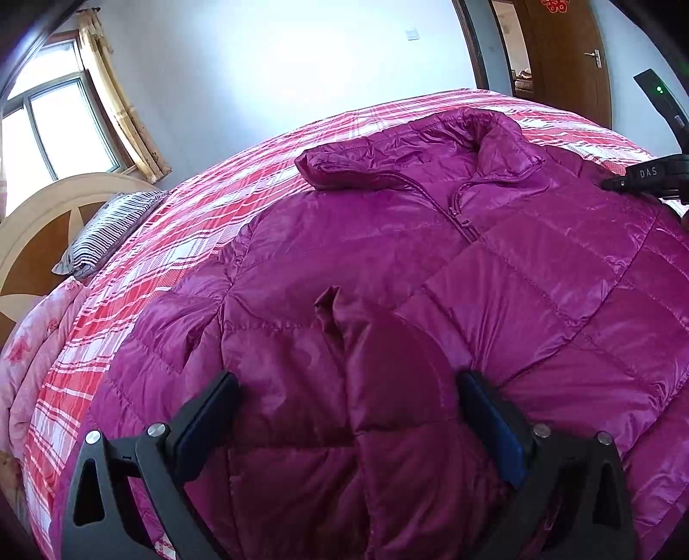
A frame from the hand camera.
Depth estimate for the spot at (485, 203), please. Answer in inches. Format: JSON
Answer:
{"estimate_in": 6.8}
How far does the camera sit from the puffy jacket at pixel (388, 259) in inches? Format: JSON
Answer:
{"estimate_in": 5.4}
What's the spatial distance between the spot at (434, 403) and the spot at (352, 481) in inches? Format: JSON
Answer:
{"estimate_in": 1.6}
